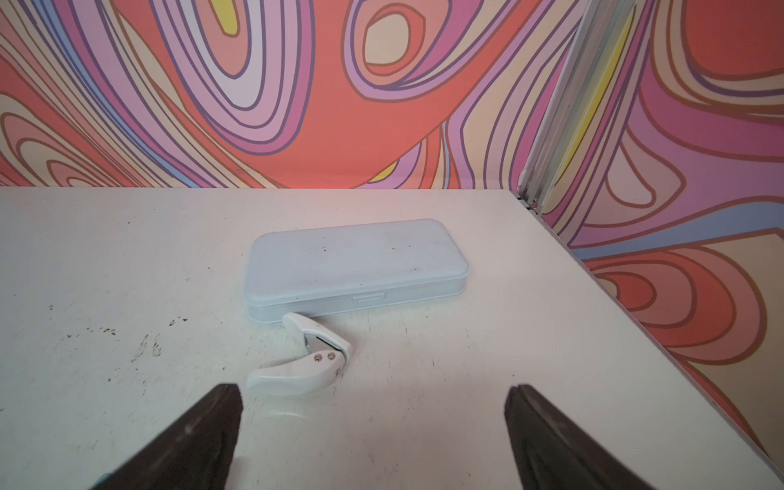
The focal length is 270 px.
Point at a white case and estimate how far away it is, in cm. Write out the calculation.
Location: (319, 271)
Endpoints: (245, 281), (459, 251)
Size in pixels = sqrt((459 - 245)^2 + (281 - 251)^2) = 216 px
Actual size ≈ 19.6 cm
Depth = focal length * actual size / size in pixels = 270 * 19.6 / 216 = 24.5 cm
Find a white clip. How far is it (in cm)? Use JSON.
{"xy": [300, 376], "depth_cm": 17.9}
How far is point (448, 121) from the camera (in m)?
0.412
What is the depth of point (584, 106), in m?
0.369
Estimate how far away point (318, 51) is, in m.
0.356
